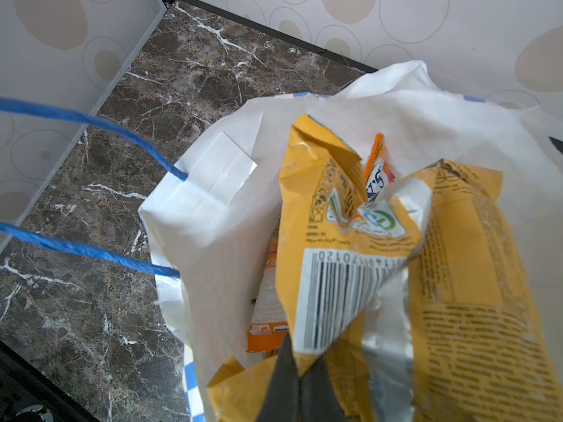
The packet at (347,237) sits 7.5 cm from the camera.
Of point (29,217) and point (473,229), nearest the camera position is point (473,229).
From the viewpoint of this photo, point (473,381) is 6.8 cm away.
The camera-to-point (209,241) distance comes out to 19.6 cm.
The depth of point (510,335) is 6.9 cm.
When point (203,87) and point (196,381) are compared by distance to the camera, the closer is point (196,381).
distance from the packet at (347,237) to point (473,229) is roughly 5.4 cm
